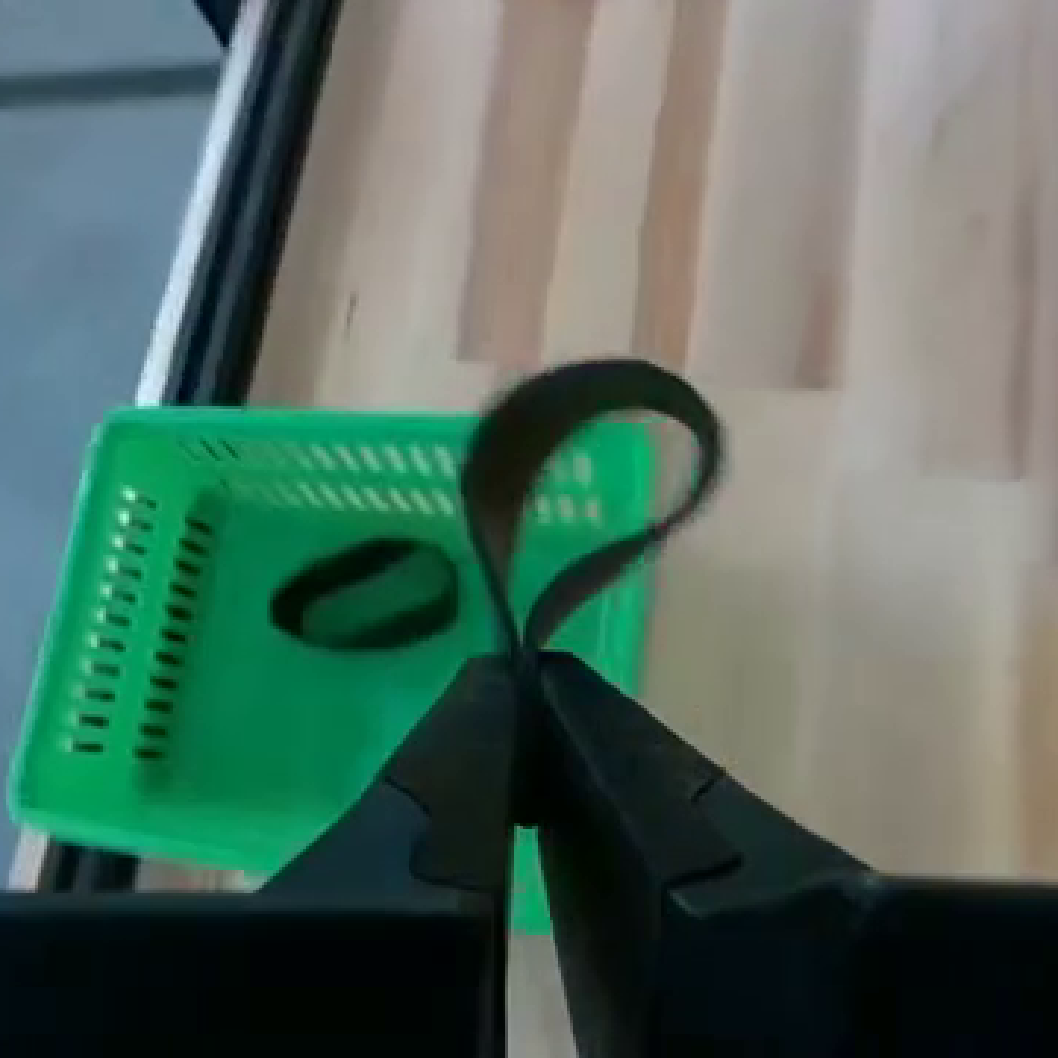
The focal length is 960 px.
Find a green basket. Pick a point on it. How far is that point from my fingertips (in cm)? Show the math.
Where the fingertips would meet: pixel (527, 704), depth ≈ 11.0 cm
Green basket: pixel (213, 733), depth ≈ 28.1 cm
Ahead = object depth - fingertip depth = 28.1 - 11.0 = 17.1 cm
Right of the fingertips ≈ -7.7 cm
Down from the fingertips ≈ 3.9 cm
Distance = √(ahead² + right² + down²) = √(17.1² + (-7.7)² + 3.9²) = 19.2 cm
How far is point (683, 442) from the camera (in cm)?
26.6
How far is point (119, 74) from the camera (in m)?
1.627
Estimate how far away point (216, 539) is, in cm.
29.3
